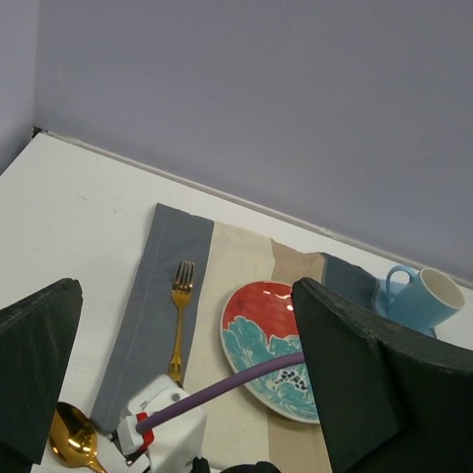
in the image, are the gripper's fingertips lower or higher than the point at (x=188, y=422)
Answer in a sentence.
The gripper's fingertips are higher in the image.
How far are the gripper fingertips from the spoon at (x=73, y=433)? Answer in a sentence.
From the end effector fingertips to the spoon at (x=73, y=433) it is 31.3 cm.
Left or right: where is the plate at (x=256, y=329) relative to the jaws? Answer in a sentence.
The side of the gripper that the plate at (x=256, y=329) is on is the right.
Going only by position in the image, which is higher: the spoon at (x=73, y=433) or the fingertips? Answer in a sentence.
The fingertips are higher in the image.
